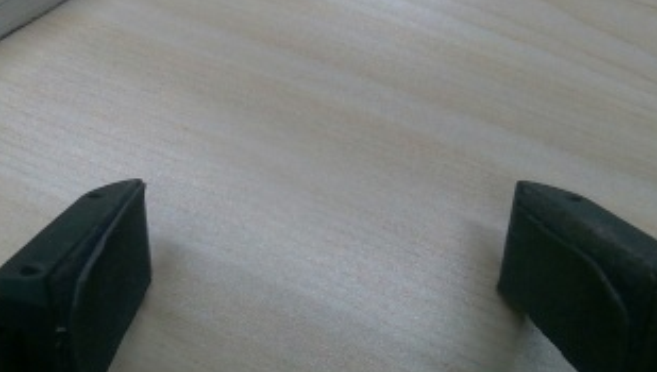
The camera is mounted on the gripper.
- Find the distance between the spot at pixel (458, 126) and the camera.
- 12.3 cm
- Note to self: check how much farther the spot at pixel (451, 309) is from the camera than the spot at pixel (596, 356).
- 3.2 cm
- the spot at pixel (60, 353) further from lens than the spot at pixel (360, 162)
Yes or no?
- No
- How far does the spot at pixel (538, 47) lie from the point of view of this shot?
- 13.7 cm
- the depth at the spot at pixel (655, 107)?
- 13.2 cm
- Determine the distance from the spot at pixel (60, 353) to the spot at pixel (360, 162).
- 7.8 cm
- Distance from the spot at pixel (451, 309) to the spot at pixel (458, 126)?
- 4.7 cm
